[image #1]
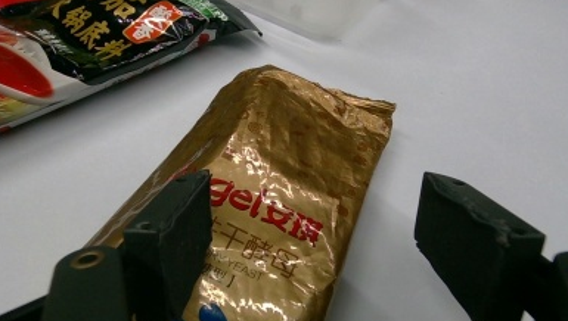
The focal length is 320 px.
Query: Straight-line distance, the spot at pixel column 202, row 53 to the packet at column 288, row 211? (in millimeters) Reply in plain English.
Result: Just about 144mm.
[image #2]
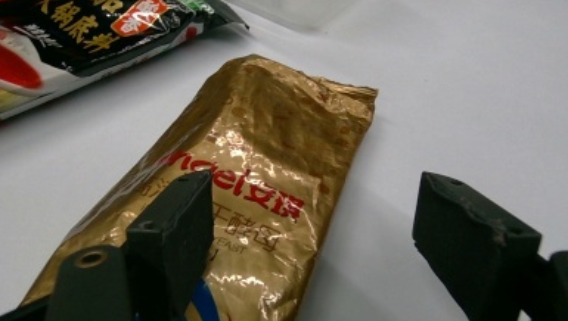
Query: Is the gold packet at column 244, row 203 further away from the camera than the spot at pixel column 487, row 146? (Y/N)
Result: N.
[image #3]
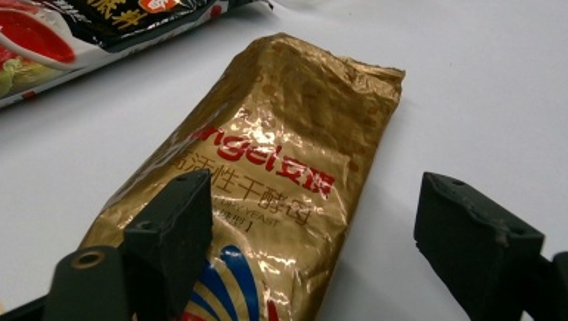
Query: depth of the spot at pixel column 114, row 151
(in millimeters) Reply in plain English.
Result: Its depth is about 152mm.
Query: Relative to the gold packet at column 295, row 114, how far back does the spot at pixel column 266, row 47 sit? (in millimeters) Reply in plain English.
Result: Close to 22mm.
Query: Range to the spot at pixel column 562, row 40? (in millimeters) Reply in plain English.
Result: 243mm.
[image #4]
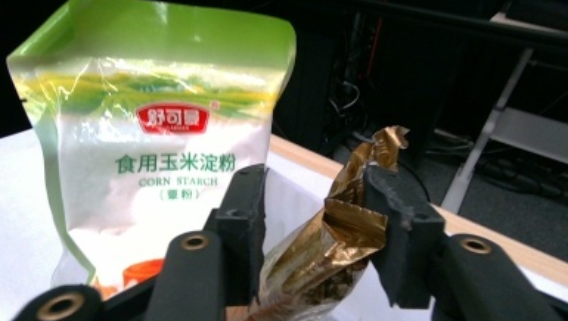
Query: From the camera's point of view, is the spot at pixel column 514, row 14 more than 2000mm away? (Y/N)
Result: N.
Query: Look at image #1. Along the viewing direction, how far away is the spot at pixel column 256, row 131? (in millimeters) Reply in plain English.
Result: About 136mm.
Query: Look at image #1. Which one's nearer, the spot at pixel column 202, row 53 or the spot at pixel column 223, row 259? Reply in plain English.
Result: I'd say the spot at pixel column 223, row 259.
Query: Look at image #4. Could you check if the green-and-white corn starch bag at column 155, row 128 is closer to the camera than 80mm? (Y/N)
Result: N.
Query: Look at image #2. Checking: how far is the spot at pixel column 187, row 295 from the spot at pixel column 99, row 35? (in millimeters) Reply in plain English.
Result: It comes to 166mm.
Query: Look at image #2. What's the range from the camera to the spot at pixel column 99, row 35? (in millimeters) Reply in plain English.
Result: It's 181mm away.
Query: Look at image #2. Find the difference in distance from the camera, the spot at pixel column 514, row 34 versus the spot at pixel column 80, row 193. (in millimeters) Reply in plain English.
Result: Approximately 125mm.
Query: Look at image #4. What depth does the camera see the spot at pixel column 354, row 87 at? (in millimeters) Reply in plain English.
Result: Depth: 1647mm.
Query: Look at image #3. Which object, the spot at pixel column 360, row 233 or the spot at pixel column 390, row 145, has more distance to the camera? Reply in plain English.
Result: The spot at pixel column 390, row 145 is farther.
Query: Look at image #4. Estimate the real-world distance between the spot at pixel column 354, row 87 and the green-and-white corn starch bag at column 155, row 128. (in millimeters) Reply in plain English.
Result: Best guess: 1565mm.
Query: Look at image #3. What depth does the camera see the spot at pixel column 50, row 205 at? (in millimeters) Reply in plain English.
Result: Roughly 133mm.
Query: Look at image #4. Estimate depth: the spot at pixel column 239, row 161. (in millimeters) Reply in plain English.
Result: Around 206mm.
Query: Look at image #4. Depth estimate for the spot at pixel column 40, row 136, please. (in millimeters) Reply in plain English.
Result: 156mm.
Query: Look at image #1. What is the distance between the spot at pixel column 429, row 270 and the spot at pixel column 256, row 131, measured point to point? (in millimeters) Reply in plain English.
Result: They're about 94mm apart.
